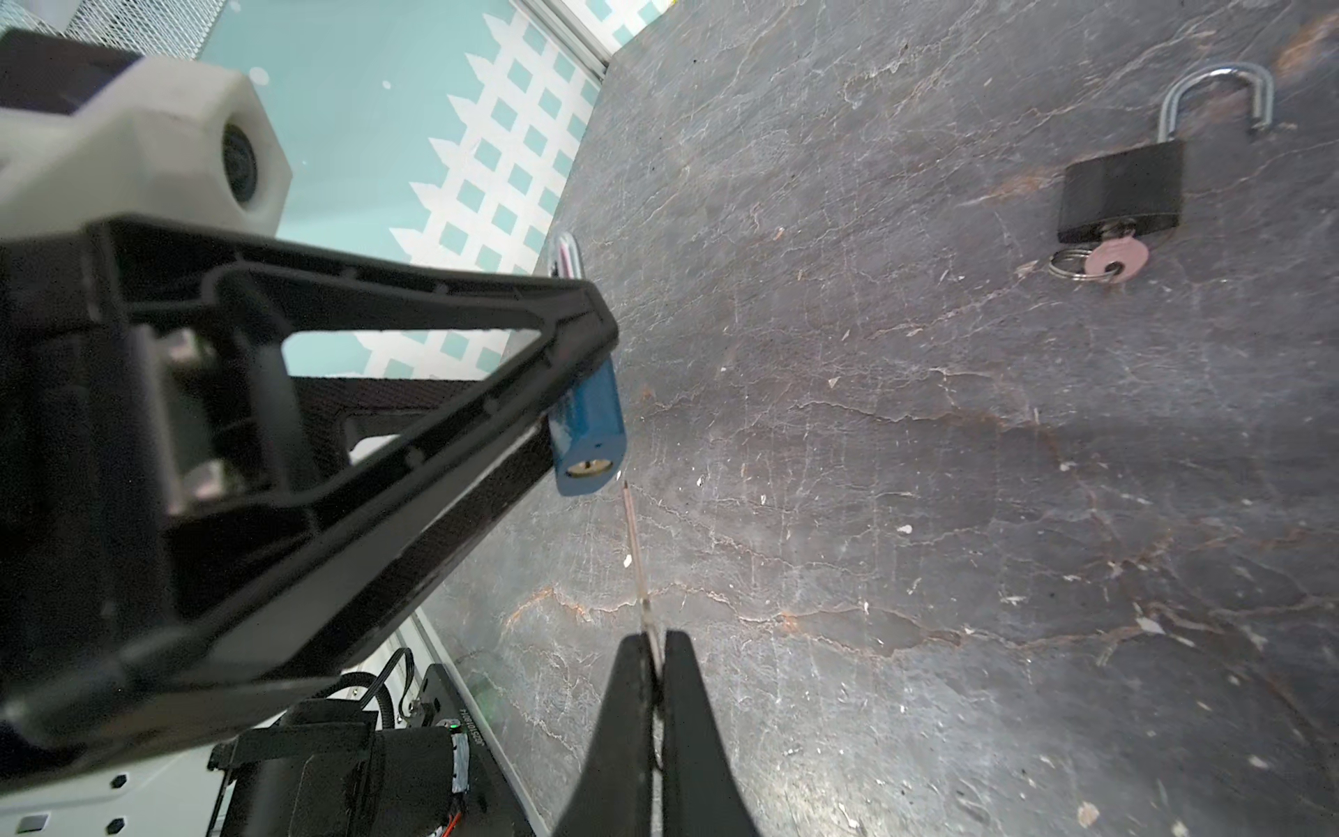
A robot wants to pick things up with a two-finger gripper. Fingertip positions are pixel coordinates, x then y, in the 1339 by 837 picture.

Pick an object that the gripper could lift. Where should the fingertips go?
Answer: [[1027, 236], [1233, 198]]

